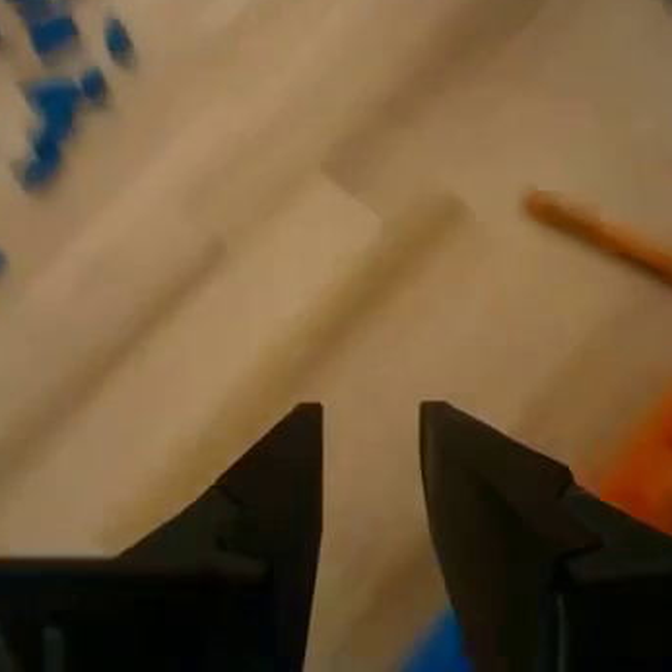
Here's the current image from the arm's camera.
The horizontal offset in the image from the tool tip to the orange crayon near (x=624, y=249) is 10.5 cm to the right.
The approach depth from the fingertips to the orange crayon near (x=624, y=249) is about 14.2 cm.
